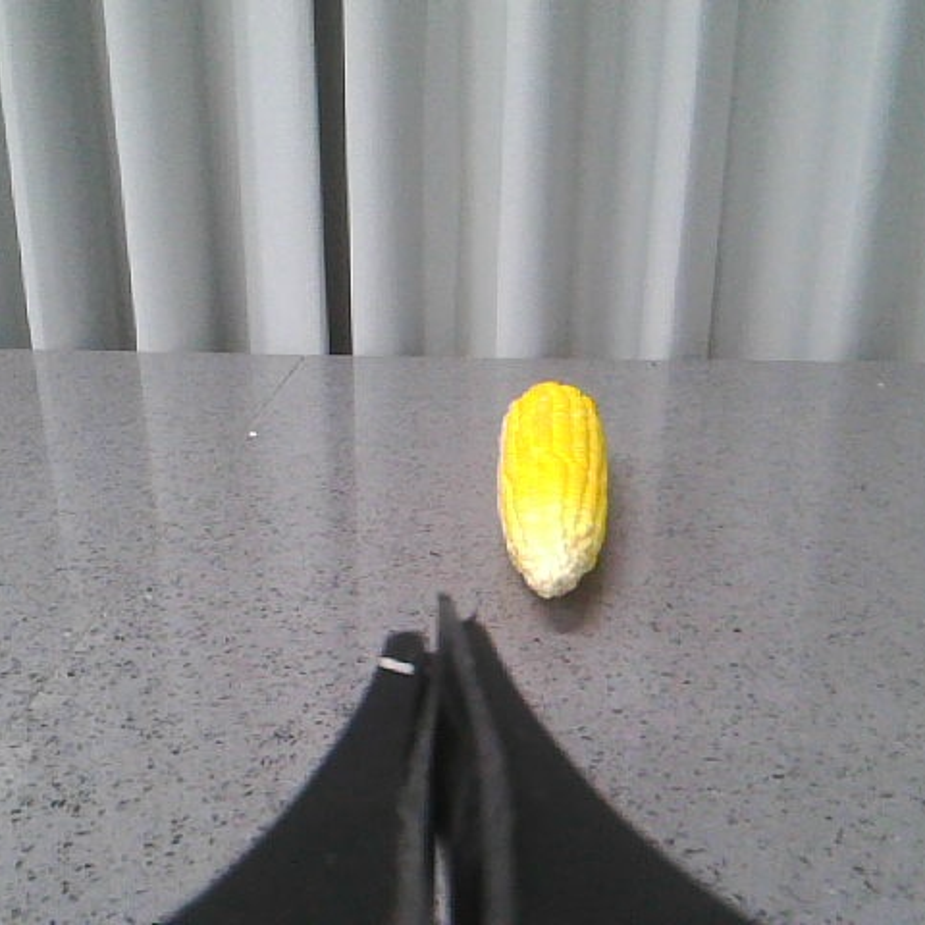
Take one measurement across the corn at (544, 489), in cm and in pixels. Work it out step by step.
Actual size: about 4.6 cm
Edges: (498, 489), (607, 489)
Size in the image = 607 - 498 = 109 px
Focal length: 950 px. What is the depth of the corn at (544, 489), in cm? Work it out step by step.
Distance from the camera = focal length * actual size / size in the image = 950 * 4.6 / 109 = 40.1 cm
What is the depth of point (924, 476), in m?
0.507
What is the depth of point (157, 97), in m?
0.724
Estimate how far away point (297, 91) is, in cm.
71.2
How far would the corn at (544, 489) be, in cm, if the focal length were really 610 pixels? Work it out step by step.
Distance from the camera = focal length * actual size / size in the image = 610 * 4.6 / 109 = 25.7 cm
